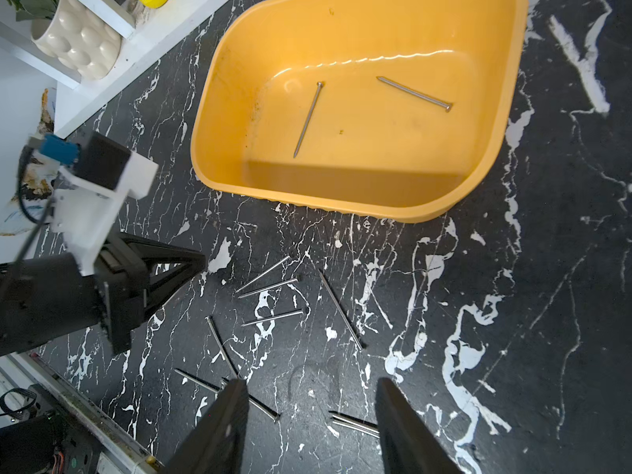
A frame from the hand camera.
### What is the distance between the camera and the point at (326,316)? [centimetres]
Approximately 23.8 cm

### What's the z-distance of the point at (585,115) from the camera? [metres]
Approximately 0.186 m

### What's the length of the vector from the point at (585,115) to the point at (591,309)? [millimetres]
Approximately 121 mm

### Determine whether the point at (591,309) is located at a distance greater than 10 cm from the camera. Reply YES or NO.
YES

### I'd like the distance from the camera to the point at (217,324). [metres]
Approximately 0.287 m

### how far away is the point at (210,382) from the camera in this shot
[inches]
Approximately 11.0 in

